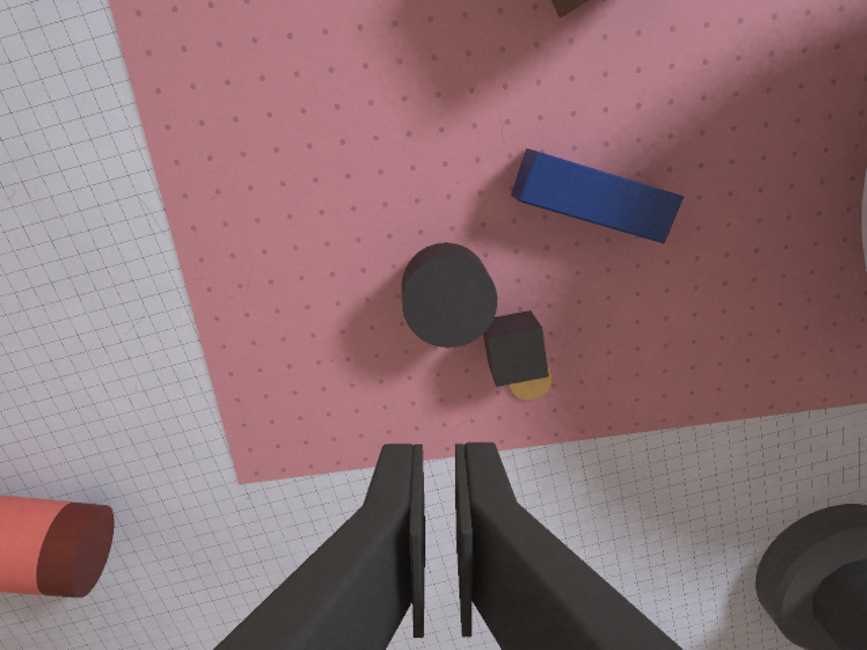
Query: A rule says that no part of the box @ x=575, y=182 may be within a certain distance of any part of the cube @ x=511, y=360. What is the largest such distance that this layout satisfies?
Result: 2 inches
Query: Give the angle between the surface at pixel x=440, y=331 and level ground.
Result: 0 degrees
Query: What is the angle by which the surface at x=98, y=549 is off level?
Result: 90 degrees
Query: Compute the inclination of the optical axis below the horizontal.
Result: 70 degrees
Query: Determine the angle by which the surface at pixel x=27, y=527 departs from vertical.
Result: 27 degrees
